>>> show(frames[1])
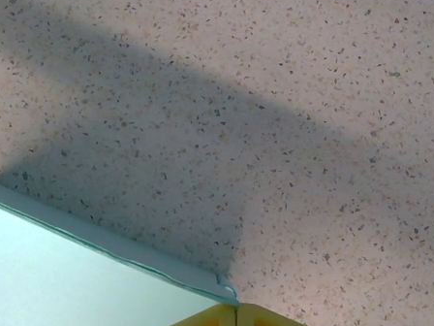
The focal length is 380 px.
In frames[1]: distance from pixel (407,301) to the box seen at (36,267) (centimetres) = 20
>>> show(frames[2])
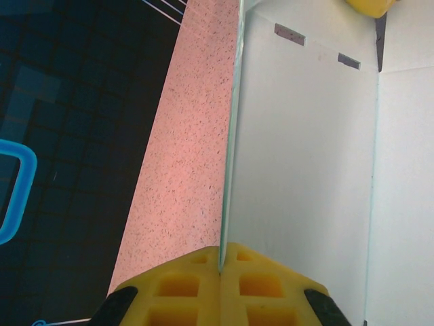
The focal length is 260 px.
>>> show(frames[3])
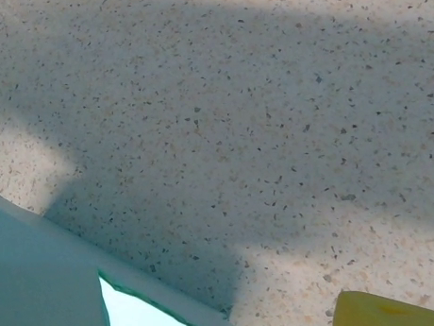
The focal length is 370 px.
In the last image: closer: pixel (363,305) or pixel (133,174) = pixel (363,305)
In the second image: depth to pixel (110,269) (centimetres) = 42
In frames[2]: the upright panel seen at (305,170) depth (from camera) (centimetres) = 16
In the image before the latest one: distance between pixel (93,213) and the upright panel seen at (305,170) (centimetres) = 34
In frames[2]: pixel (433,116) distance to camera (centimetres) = 16
